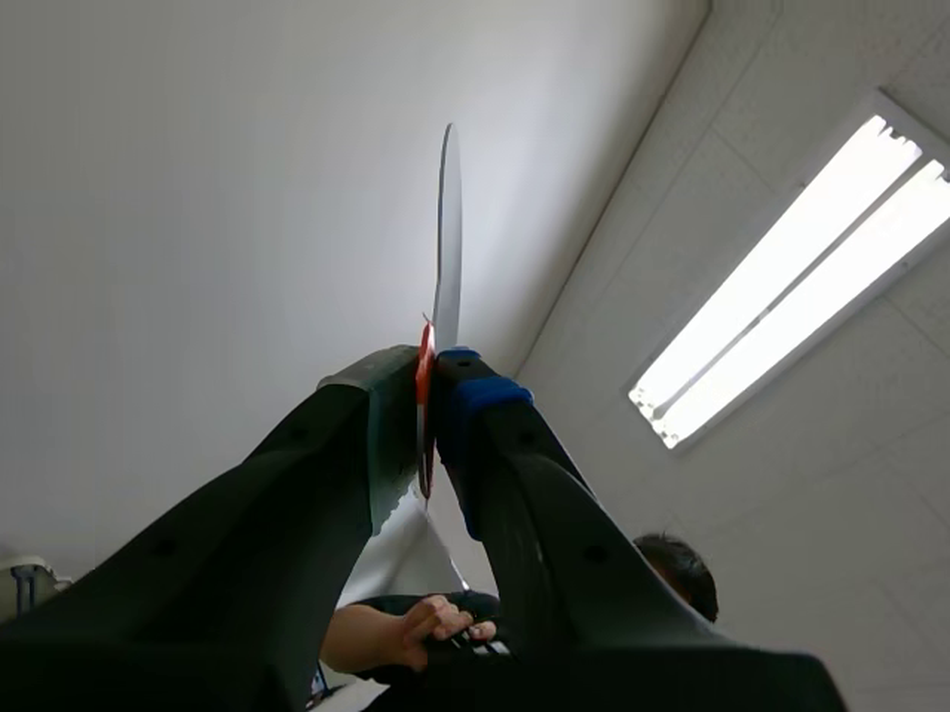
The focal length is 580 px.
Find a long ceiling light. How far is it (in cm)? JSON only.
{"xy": [787, 284], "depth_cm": 152.8}
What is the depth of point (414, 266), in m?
1.636
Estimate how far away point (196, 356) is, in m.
1.450
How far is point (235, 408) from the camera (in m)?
1.701
